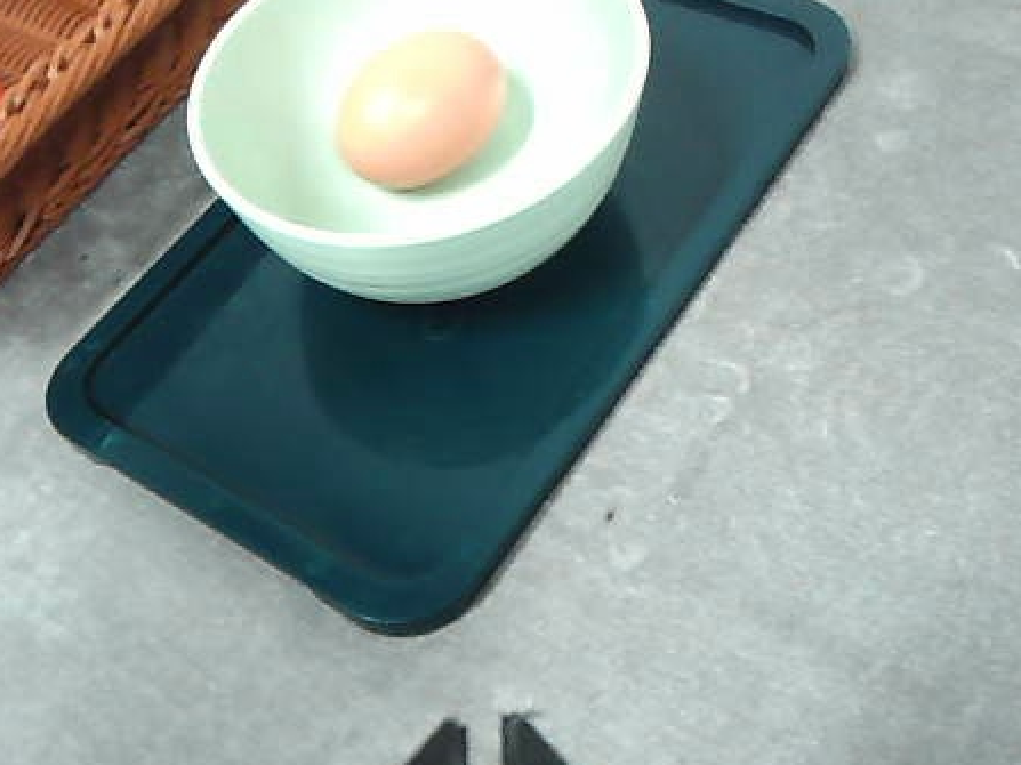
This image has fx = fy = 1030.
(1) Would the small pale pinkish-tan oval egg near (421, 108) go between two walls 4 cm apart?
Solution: No
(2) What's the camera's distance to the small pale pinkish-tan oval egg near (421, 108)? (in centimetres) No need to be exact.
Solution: 32 cm
